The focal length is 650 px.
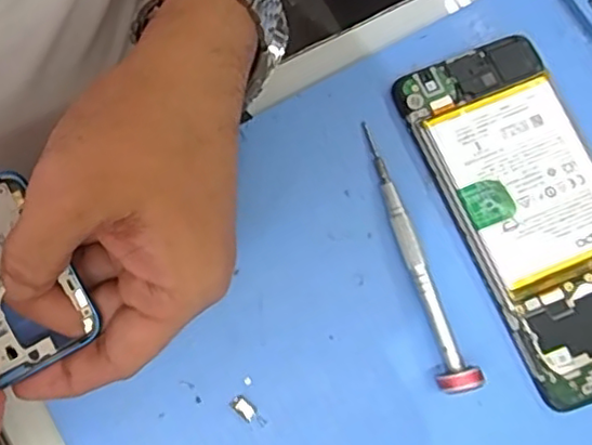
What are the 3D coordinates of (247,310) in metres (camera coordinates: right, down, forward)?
(-0.023, 0.039, 0.297)

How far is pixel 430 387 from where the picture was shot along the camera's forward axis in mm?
309

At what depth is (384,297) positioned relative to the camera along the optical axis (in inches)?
12.24

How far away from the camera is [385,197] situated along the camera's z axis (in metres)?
0.316

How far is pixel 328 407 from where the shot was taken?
0.982ft

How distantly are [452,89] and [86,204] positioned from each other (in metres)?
0.194

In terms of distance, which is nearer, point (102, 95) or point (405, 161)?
point (102, 95)

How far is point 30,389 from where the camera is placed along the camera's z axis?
0.805ft

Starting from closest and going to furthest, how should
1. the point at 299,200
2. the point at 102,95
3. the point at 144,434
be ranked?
1. the point at 102,95
2. the point at 144,434
3. the point at 299,200

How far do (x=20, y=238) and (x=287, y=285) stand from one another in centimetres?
13.2

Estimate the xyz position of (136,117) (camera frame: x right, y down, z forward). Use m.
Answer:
(-0.053, -0.035, 0.209)

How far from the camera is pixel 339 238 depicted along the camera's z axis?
0.312 m

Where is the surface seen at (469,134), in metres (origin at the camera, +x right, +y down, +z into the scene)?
(0.076, -0.041, 0.320)

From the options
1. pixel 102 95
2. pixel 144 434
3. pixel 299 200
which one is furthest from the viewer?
pixel 299 200

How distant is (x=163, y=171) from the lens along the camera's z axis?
211 mm

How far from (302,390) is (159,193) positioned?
0.128 metres

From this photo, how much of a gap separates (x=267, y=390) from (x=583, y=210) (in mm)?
163

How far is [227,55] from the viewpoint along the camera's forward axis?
231 millimetres

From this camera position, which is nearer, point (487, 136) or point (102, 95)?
point (102, 95)

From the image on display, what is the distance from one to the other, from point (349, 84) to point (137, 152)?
0.474 ft

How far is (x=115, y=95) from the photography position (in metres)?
0.209

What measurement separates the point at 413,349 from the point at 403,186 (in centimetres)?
7.3
